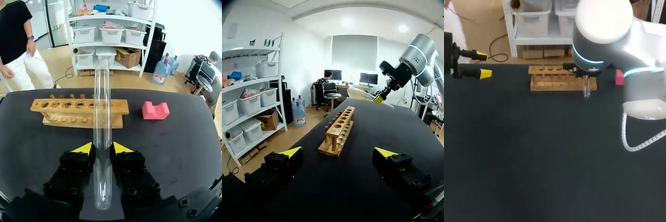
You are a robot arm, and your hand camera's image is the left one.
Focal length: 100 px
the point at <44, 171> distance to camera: 18 cm.
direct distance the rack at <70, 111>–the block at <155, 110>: 25 cm.
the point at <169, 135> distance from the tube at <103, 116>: 27 cm.
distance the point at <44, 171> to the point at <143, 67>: 173 cm.
